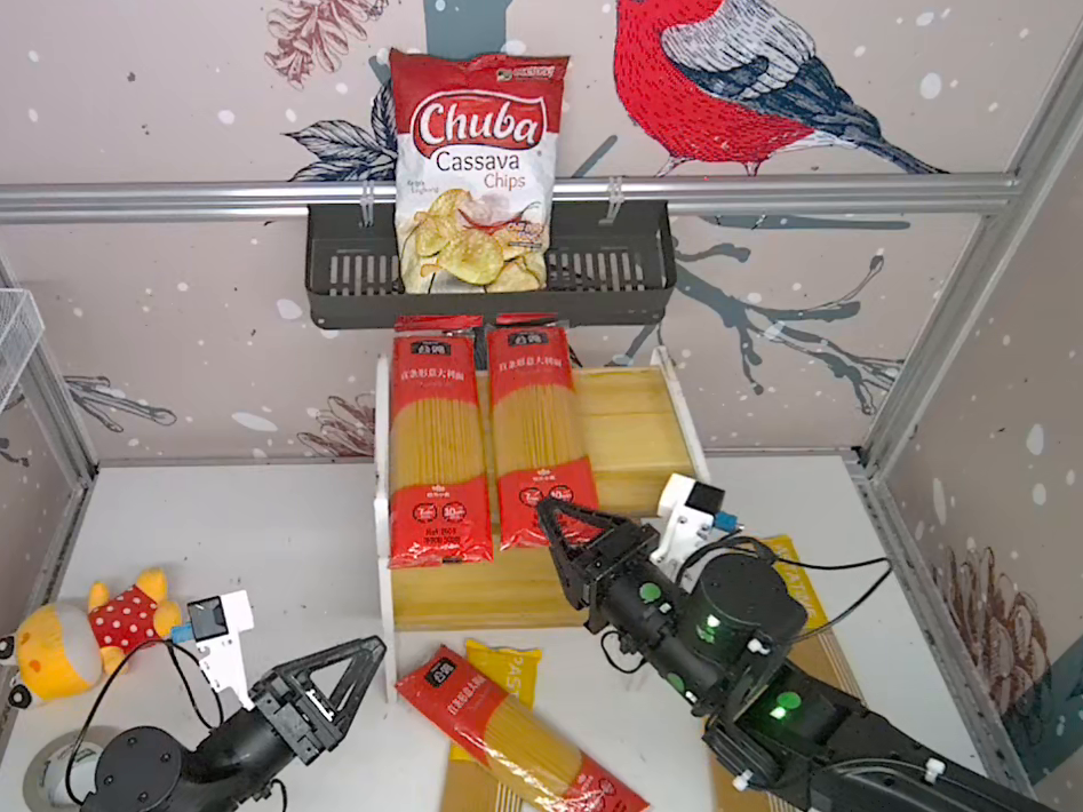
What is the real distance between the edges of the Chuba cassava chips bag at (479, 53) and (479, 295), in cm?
24.1
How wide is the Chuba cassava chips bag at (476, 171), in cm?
17.0
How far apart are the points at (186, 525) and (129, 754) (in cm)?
67.2
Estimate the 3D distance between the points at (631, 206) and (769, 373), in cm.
38.4
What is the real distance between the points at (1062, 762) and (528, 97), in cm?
92.1
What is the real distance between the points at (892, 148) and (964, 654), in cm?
63.0
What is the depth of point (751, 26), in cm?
84.8
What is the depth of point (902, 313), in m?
1.092
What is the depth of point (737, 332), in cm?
112.6
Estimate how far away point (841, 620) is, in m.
0.499
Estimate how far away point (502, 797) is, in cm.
88.5
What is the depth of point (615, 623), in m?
0.641
